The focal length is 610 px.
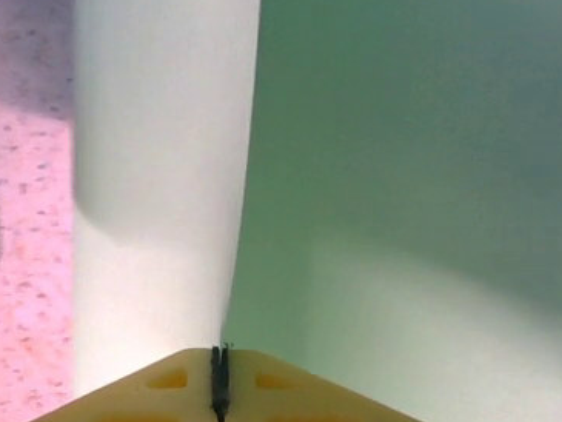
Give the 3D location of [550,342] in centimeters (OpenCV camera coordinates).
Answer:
(4.5, 2.2, 10.9)

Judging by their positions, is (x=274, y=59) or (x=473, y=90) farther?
(x=274, y=59)

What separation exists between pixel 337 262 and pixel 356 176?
1.9 centimetres

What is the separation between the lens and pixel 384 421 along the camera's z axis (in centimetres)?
7.2

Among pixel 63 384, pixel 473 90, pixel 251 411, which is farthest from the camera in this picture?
pixel 63 384

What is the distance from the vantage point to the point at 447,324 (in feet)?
0.391

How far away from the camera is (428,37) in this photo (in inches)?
4.31

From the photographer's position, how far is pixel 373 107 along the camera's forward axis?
119mm

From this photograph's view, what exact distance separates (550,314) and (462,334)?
0.64 inches

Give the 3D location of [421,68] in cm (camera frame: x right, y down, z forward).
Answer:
(2.5, -2.6, 11.2)

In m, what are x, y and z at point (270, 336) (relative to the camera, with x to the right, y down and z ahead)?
(-0.003, 0.029, 0.146)

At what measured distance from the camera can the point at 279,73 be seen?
0.130 metres

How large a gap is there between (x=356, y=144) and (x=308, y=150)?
12 mm

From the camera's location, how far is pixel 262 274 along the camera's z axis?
0.472 ft

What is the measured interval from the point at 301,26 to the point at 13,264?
0.485ft

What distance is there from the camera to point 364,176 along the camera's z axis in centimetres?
12.3

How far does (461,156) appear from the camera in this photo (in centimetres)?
11.1

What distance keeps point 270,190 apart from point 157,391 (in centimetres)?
6.8

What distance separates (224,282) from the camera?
154mm

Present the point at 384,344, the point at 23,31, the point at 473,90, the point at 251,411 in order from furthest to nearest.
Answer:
the point at 23,31
the point at 384,344
the point at 473,90
the point at 251,411

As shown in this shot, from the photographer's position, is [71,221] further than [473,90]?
Yes

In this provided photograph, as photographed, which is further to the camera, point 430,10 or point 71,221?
point 71,221
